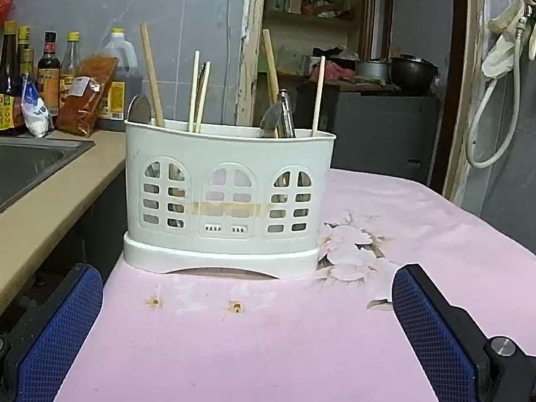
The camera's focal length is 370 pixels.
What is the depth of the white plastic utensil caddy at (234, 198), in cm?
32.7
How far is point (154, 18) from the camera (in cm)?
87.3
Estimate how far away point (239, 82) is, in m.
0.939
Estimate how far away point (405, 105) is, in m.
1.358
